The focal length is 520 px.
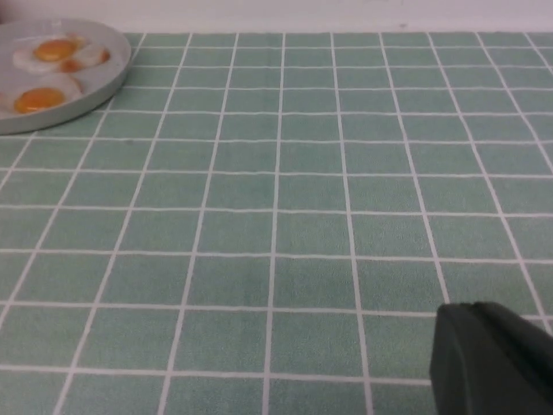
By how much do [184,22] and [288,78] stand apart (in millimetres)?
150

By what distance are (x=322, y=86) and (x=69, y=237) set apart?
10.01 inches

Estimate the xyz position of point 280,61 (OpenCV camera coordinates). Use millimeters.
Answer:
(4, -139, 502)

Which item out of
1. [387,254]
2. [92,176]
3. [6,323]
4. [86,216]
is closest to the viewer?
[6,323]

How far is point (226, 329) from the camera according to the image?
27.5 centimetres

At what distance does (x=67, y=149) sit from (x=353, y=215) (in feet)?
0.73

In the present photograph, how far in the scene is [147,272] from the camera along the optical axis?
30.5cm

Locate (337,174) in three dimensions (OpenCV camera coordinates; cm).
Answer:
(4.3, -2.4, 37.3)

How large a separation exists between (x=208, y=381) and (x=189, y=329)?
0.03 meters

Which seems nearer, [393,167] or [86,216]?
[86,216]

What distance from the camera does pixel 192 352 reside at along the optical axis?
0.867ft

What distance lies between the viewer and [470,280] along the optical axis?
300 mm

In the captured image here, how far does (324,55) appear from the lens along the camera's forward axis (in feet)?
1.68

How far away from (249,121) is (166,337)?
0.21m

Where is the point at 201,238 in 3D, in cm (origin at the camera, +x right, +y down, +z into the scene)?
(-4.7, 2.0, 32.5)

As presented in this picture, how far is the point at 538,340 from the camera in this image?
9.4cm

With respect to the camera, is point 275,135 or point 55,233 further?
point 275,135

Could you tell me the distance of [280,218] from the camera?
1.110 ft

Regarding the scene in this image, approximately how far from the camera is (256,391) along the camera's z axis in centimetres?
24.9

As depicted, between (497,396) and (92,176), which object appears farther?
(92,176)

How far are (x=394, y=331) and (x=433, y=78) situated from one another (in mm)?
281

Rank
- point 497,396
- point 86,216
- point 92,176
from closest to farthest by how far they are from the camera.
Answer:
point 497,396
point 86,216
point 92,176

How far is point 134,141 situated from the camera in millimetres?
404
